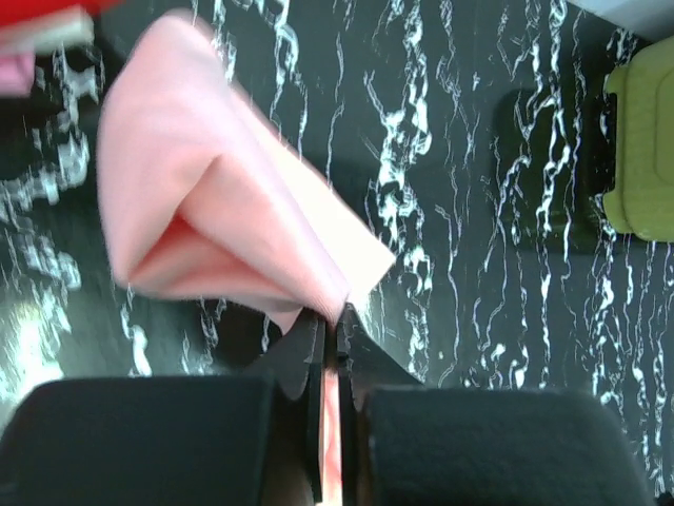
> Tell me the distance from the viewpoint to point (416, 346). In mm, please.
Maybe 393 mm.
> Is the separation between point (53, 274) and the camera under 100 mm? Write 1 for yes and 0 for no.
0
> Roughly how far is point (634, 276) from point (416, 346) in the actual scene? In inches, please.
The distance is about 14.9 in.
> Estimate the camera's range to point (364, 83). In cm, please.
The depth is 36.2 cm.
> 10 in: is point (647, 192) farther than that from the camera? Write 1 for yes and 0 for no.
1
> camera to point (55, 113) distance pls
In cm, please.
It's roughly 26.0 cm from the lens.
